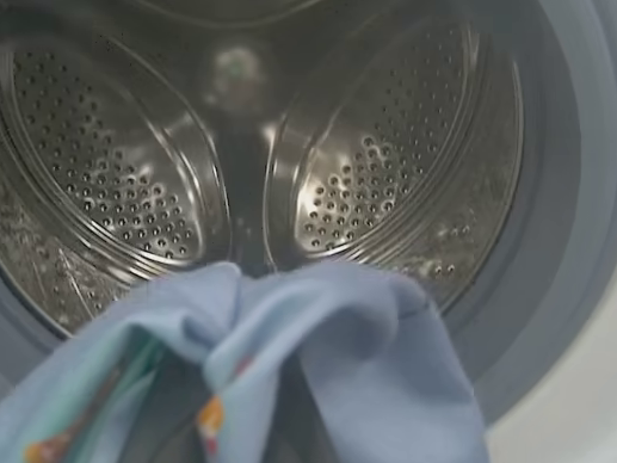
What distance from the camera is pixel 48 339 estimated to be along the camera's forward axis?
0.308m

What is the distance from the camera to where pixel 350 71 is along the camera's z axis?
0.483 metres

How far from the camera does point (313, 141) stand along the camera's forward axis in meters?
0.514

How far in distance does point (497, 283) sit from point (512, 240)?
0.90 inches

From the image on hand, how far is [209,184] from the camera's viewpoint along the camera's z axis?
519 mm

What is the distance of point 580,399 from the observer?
29.7 centimetres

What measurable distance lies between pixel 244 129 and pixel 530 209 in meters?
0.284

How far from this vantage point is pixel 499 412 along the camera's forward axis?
0.292 metres

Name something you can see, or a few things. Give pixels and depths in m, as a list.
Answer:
- steel drum (246, 97): 0.489 m

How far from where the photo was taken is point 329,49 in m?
0.473

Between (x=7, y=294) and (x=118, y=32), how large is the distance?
24.7cm

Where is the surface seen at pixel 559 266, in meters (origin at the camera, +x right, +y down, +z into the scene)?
(0.106, 0.015, 0.260)

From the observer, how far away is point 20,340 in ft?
0.936

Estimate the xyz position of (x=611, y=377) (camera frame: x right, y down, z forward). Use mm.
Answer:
(142, 69, 292)

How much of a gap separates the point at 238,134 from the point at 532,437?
0.322m
